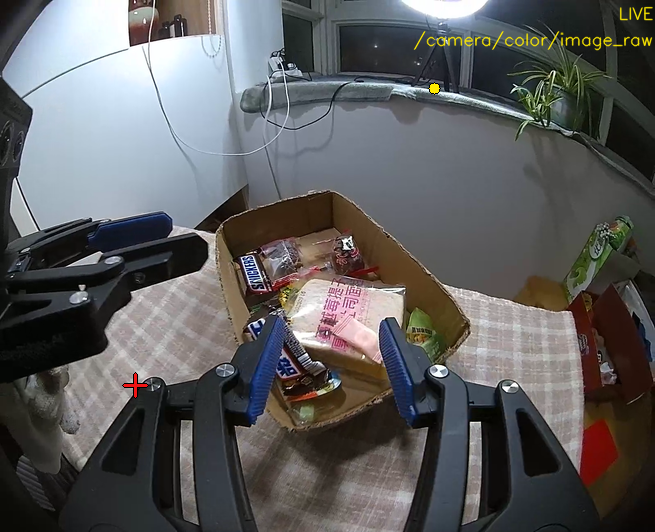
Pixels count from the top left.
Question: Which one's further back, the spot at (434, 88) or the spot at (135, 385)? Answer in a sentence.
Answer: When the spot at (434, 88) and the spot at (135, 385) are compared by camera distance, the farther is the spot at (434, 88).

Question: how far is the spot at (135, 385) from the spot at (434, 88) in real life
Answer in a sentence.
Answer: As the crow flies, the spot at (434, 88) to the spot at (135, 385) is 85.2 cm.

